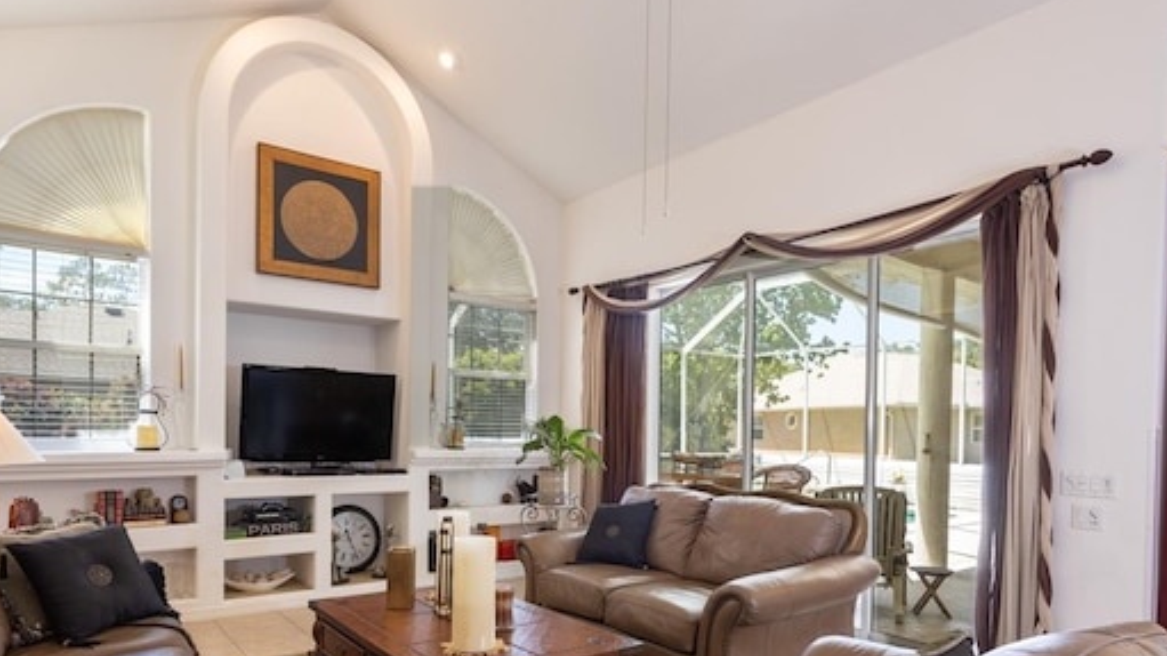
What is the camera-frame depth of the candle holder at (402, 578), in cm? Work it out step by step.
Edge pixels: (401, 545), (400, 610)
Actual span across the view: about 26.4 cm
Span in the image = sqrt((401 - 400)^2 + (610 - 545)^2) = 65 px
Focal length: about 720 px
Depth = focal length * actual span / span in the image = 720 * 26.4 / 65 = 292.4 cm
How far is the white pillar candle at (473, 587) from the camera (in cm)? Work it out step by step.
Edge pixels: (473, 534), (473, 655)
Actual span across the view: about 39.8 cm
Span in the image = 655 - 534 = 121 px
Depth = focal length * actual span / span in the image = 720 * 39.8 / 121 = 236.8 cm
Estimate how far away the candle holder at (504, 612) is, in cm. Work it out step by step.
Edge pixels: (504, 586), (504, 639)
Actual span across the view: about 20.4 cm
Span in the image = 639 - 586 = 53 px
Depth = focal length * actual span / span in the image = 720 * 20.4 / 53 = 277.1 cm
